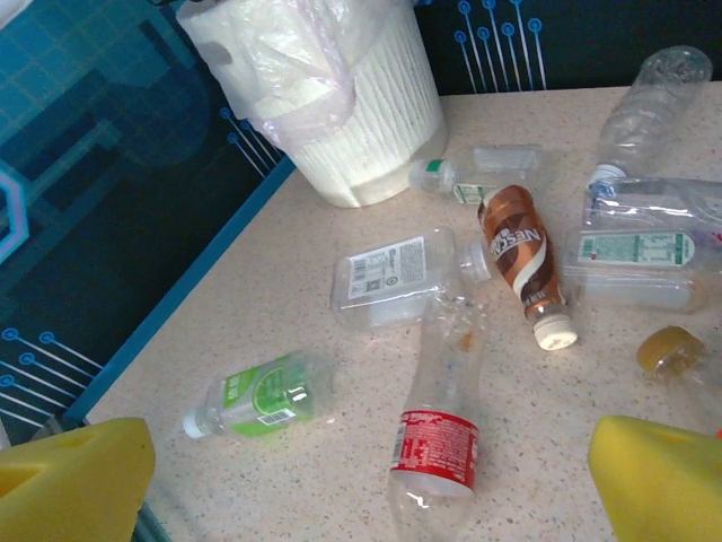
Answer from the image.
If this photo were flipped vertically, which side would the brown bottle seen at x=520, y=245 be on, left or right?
Right.
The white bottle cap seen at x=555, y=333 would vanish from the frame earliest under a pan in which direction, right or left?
Left.
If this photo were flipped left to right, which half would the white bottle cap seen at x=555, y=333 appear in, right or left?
Left.
